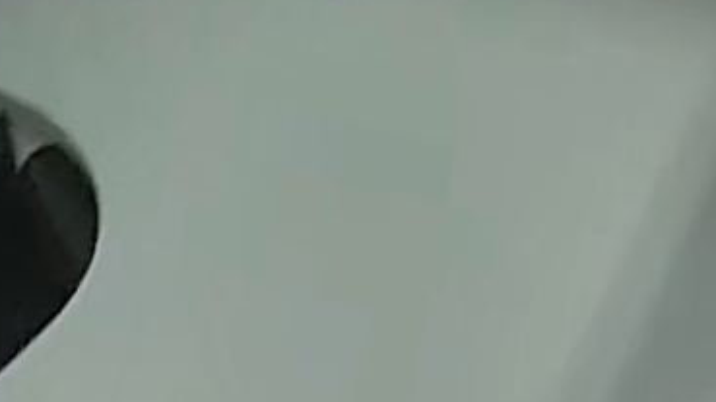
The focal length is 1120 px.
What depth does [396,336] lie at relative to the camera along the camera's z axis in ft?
2.758

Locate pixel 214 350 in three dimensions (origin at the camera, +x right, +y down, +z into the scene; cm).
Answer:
(-10.2, 10.6, 79.8)

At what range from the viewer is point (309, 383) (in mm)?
820

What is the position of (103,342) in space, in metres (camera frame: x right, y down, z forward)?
(-0.171, 0.095, 0.761)

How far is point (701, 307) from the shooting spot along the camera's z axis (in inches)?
30.76

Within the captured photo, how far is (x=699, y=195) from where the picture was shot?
34.91 inches

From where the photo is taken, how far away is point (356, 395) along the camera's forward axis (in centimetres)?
82.7

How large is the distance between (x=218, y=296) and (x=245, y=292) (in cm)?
2.1

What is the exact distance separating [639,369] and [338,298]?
23.1cm

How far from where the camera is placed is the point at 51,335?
75.4 centimetres

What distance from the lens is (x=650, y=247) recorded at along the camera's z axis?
84.6 cm

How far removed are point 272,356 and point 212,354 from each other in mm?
46

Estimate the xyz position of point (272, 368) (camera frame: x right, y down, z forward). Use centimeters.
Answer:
(-6.2, 12.1, 81.5)

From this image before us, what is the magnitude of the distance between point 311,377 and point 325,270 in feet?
0.271

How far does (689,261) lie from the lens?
0.824 m

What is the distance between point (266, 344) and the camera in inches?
32.13
